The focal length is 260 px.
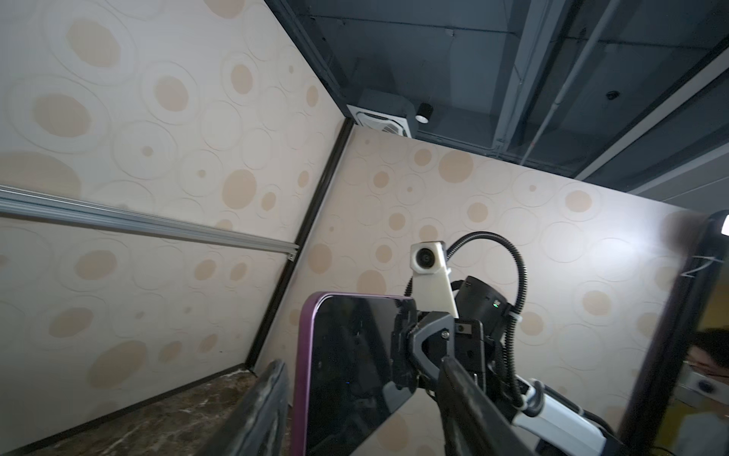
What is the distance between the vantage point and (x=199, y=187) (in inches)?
23.11

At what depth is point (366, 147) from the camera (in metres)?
0.94

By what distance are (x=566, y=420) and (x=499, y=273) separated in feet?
1.35

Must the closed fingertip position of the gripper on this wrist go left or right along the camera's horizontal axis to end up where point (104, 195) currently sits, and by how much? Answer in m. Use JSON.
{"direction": "left", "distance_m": 0.451}

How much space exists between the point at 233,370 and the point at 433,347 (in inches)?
34.44

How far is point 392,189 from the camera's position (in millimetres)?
879

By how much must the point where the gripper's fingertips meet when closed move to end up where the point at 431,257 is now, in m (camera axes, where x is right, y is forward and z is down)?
(0.079, 0.192, -0.019)

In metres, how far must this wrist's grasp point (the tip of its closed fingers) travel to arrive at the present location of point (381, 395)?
0.10

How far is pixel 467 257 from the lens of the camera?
763 millimetres

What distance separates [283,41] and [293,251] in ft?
1.95

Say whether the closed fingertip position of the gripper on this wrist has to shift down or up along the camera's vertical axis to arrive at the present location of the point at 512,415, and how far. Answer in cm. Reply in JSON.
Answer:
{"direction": "down", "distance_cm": 15.7}

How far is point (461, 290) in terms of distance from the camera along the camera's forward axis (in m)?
0.35

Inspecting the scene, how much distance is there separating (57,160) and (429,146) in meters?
0.85

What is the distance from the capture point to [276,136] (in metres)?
0.72

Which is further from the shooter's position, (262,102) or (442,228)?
(442,228)

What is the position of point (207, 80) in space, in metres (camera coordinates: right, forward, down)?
(-0.315, 0.525, -0.282)

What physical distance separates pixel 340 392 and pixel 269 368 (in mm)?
68

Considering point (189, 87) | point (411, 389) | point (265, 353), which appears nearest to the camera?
point (411, 389)

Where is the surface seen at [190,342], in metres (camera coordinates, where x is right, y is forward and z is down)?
(-0.482, 0.721, 0.303)

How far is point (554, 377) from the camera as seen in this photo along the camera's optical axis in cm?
65.3

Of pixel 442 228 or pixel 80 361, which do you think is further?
pixel 442 228

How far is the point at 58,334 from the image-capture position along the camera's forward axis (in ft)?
1.54

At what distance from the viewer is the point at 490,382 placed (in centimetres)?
30.7

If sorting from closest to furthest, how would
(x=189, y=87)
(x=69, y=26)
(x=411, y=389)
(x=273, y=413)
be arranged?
(x=273, y=413)
(x=411, y=389)
(x=69, y=26)
(x=189, y=87)

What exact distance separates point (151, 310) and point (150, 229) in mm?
213

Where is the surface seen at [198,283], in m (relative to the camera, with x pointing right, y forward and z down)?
(-0.432, 0.677, 0.139)

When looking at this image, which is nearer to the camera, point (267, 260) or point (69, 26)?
point (69, 26)
